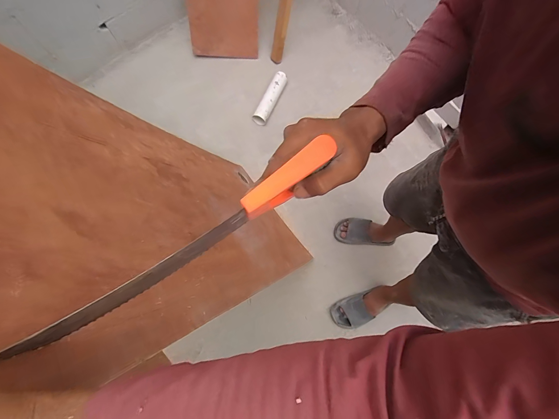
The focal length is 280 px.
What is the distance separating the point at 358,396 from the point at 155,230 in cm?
46.8

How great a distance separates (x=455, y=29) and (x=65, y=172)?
22.62 inches

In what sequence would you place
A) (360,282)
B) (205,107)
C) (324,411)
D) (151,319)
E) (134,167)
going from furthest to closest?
(205,107) > (360,282) > (134,167) > (151,319) > (324,411)

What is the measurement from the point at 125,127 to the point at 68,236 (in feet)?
1.503

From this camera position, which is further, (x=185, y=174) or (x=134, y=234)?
(x=185, y=174)

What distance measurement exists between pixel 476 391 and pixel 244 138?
5.167ft

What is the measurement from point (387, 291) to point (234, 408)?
1110mm

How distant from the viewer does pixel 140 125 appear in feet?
2.662

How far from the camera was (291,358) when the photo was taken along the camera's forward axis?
20.3cm

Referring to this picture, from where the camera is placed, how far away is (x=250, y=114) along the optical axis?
5.401 feet

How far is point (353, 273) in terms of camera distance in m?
1.435

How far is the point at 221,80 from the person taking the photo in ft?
5.560

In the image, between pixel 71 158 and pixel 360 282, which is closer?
pixel 71 158

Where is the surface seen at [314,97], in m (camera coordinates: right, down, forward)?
(0.214, -0.689, 1.740)

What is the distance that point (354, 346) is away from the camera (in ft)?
0.679

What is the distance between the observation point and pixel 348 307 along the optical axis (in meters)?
1.257

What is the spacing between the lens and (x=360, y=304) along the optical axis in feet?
4.126

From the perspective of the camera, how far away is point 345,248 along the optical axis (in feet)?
4.850

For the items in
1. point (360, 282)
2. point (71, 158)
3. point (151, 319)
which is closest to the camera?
point (151, 319)

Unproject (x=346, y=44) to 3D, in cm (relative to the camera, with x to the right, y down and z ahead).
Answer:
(39.8, -98.1, 168.5)

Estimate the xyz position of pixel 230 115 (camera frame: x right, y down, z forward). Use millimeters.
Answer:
(-281, -543, 1637)

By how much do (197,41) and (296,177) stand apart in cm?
171.2

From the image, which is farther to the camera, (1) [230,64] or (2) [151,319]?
(1) [230,64]
